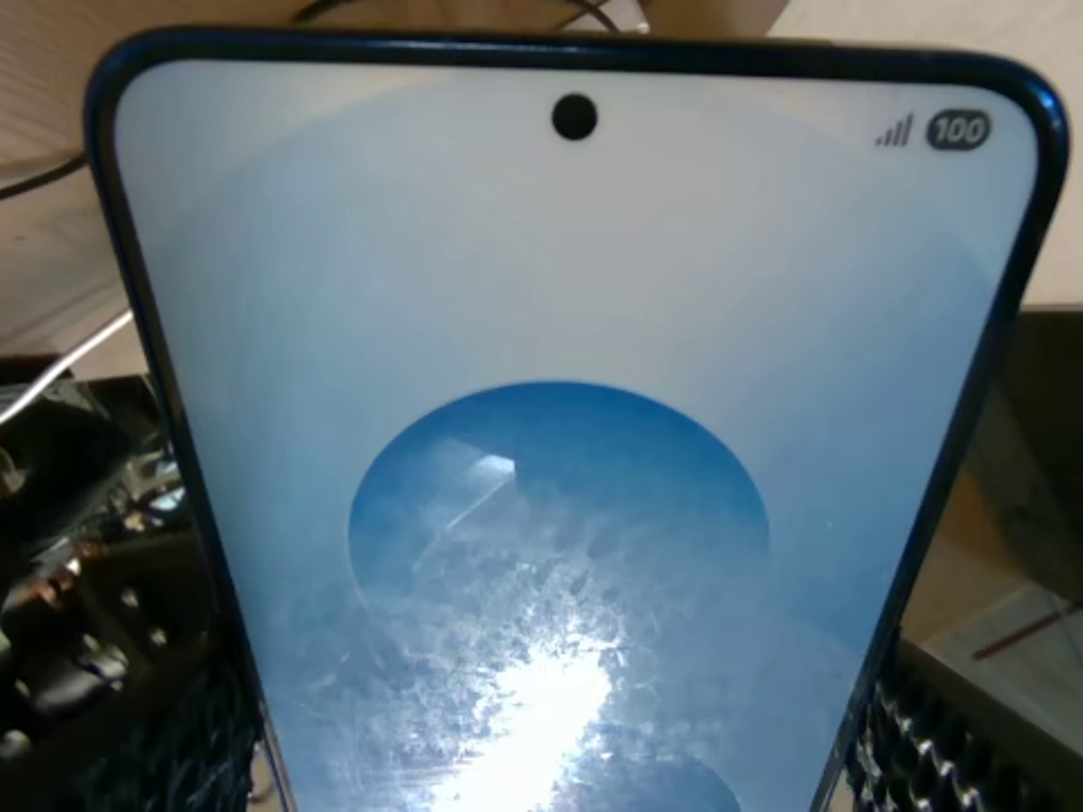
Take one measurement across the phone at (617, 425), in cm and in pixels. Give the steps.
Real size: about 7.7 cm
Edges: (170, 417), (969, 432)
Size in pixels = sqrt((969 - 170)^2 + (432 - 417)^2) = 799 px
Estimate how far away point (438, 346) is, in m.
0.067
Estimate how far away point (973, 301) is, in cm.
6.3
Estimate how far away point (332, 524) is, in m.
0.076
